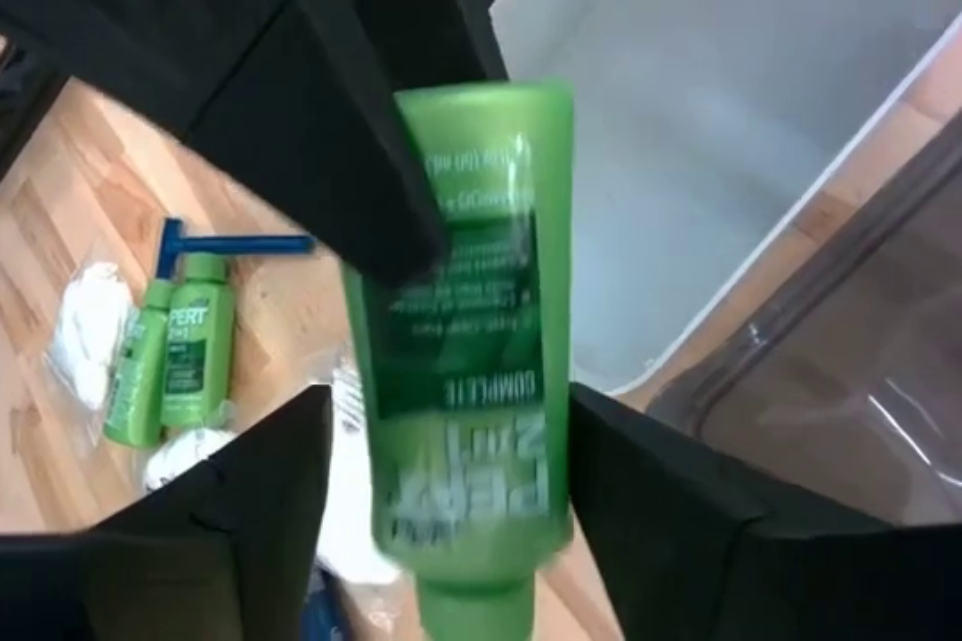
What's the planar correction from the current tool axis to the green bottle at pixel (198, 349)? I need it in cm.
Move 12.1 centimetres left and 7.1 centimetres down.
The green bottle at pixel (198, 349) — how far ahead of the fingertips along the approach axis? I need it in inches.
Roughly 7.6 inches ahead of the tips.
